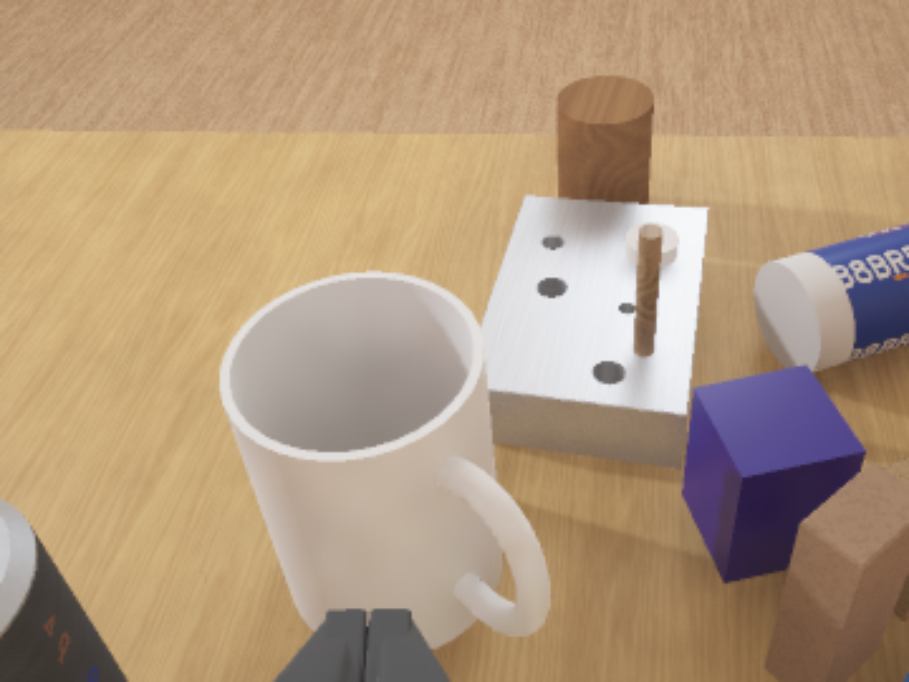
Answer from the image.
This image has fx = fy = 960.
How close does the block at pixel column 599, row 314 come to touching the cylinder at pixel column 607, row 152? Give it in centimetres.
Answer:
0.6
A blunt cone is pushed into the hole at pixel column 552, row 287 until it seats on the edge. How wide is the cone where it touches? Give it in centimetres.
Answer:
1.4
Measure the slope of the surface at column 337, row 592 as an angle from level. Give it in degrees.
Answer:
90
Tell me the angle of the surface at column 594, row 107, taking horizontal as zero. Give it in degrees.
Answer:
0
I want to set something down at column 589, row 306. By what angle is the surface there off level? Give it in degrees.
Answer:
0
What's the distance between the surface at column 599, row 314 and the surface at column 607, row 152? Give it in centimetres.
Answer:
8.9
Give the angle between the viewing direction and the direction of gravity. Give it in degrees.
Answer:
47
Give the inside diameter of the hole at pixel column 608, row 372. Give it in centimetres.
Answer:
1.3
